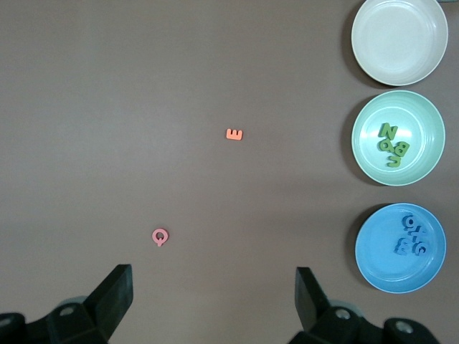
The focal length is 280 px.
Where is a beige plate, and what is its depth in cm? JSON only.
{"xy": [399, 40], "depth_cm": 58.1}
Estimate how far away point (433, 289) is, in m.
0.62
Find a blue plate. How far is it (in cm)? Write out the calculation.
Pixel: (379, 252)
Edge pixels: (400, 203), (400, 293)
Apparent size = 293 - 203 = 90 px
Physical size ≈ 20.0 cm
Depth = focal length * physical size / apparent size = 280 * 20.0 / 90 = 62.2 cm
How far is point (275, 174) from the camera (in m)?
0.60
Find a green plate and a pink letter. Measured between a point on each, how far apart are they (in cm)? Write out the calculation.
Green plate: pixel (433, 144), depth ≈ 58.4 cm
Pink letter: pixel (160, 236), depth ≈ 59.9 cm
Gap in the image plane ≈ 61.4 cm
Depth gap = 59.9 - 58.4 = 1.5 cm
Straight-line distance = sqrt(gap in the image plane^2 + depth gap^2) = sqrt(61.4^2 + 1.5^2) = 61.4 cm
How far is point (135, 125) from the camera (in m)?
0.58
